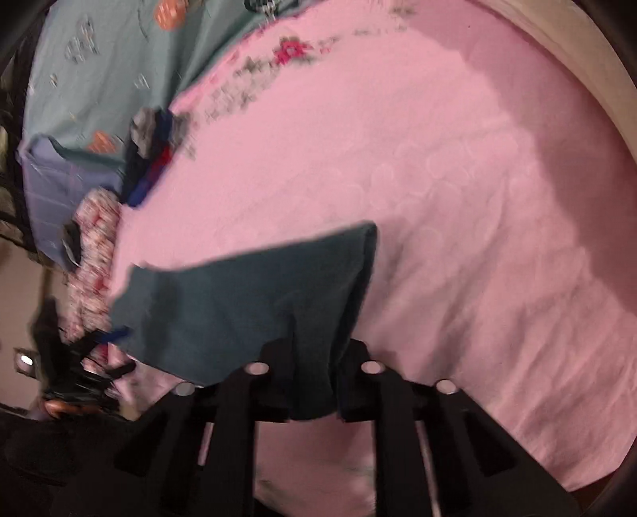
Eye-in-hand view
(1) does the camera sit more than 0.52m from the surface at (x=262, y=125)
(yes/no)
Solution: No
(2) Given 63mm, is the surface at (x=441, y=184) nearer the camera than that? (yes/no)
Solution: No
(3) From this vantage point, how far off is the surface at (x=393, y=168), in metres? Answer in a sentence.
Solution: The camera is separated from the surface at (x=393, y=168) by 0.160m.
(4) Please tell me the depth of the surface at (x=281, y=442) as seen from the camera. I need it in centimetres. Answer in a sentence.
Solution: Looking through the camera, the surface at (x=281, y=442) is about 13.9cm away.
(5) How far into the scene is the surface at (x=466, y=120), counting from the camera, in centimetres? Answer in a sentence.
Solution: In this image, the depth of the surface at (x=466, y=120) is roughly 13.6cm.
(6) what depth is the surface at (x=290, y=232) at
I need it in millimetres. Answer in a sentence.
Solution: The camera is separated from the surface at (x=290, y=232) by 193mm.
